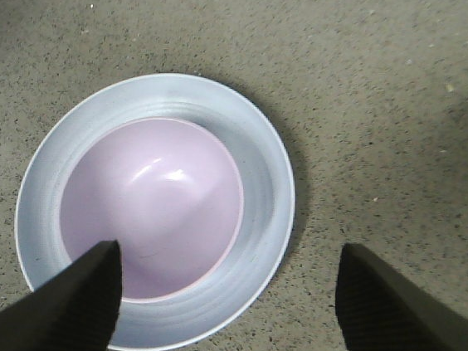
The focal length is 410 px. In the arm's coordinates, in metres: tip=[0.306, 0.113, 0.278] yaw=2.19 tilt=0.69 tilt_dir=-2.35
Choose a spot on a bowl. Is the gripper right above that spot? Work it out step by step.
Bowl: at (155, 187)
Going straight down, the gripper lands at: (264, 287)
Offset right in the picture ≈ -0.092 m
Offset up in the picture ≈ 0.081 m
Picture right, in the arm's axes = (cos(yaw), sin(yaw)) = (cos(2.19), sin(2.19)) = (-0.580, 0.814)
Picture up, in the arm's axes = (-sin(yaw), cos(yaw)) = (-0.814, -0.580)
Move = offset right × picture right + offset up × picture up = -0.092 × (-0.580, 0.814) + 0.081 × (-0.814, -0.580) = (-0.013, -0.122) m
New position = tip + move = (0.306, 0.113) + (-0.013, -0.122) = (0.293, -0.009) m
Length of the move = √((-0.013)² + (-0.122)²) = 0.123 m
Lined up (within 0.02 m)? 0.123 ≥ 0.02, so no
